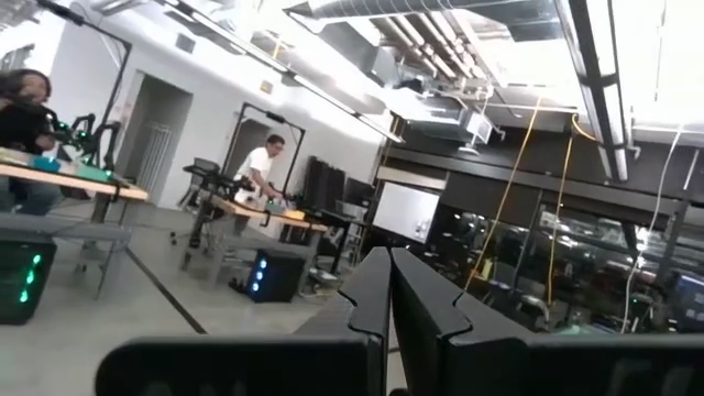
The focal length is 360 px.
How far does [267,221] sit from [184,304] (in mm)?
993

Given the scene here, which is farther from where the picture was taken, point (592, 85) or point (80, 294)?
point (80, 294)

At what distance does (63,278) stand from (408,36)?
3.559 meters

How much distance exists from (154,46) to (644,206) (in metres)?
5.981

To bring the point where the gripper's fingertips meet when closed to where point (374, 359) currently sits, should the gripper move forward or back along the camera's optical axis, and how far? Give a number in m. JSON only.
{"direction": "back", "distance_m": 0.073}

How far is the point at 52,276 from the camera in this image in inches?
99.99

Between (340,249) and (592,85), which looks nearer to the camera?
(592,85)

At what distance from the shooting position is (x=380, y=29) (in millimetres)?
3591

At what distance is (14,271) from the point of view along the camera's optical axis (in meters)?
1.899

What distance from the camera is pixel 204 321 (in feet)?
8.586

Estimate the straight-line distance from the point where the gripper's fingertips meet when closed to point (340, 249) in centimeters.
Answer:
493.7

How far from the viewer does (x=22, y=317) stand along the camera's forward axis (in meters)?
1.945

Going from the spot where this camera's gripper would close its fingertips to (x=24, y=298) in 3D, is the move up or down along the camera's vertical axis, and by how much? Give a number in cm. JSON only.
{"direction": "down", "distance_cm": 51.6}

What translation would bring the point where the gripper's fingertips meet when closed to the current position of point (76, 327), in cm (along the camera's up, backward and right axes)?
(-71.3, -194.3, -163.7)

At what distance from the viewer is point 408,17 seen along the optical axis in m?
3.295

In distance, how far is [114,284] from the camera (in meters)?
2.710

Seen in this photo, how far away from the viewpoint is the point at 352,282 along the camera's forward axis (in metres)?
0.081

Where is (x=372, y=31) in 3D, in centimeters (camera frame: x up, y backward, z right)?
(174.9, -365.0, 17.1)

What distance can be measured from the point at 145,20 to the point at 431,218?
4.424m

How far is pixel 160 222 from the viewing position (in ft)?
16.057

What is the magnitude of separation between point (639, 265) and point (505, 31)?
294.0cm

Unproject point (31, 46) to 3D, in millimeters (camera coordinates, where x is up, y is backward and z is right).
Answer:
(1390, -3175, -2913)

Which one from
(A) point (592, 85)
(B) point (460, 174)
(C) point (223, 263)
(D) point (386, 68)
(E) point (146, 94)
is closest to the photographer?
(A) point (592, 85)

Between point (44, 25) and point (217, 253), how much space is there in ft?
8.515

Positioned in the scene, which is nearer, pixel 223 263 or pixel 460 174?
pixel 223 263

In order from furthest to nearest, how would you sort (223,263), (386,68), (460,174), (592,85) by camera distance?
(460,174) > (386,68) > (223,263) > (592,85)

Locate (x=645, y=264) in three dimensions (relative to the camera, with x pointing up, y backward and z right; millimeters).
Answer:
(-690, -3861, 3169)
